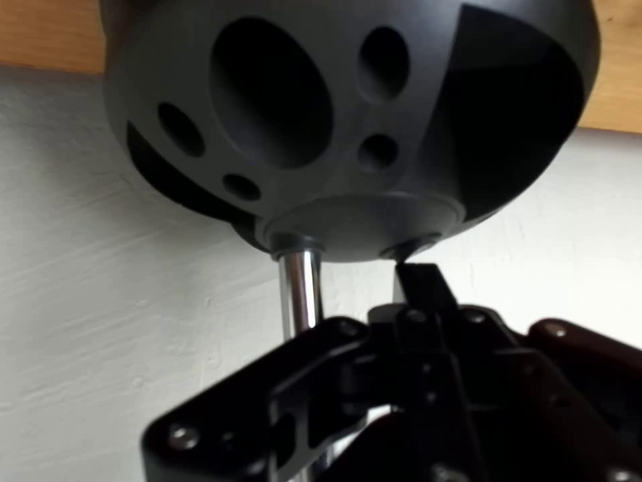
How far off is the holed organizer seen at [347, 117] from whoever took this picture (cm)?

11.7

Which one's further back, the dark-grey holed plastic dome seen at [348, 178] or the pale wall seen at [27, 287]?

pale wall

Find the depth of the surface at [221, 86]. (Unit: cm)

12.2

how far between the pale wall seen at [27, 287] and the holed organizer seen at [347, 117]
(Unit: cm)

17.4

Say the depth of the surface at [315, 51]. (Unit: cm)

10.9

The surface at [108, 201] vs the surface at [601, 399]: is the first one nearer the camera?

No

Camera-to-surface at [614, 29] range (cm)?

20.2

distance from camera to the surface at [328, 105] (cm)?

11.9

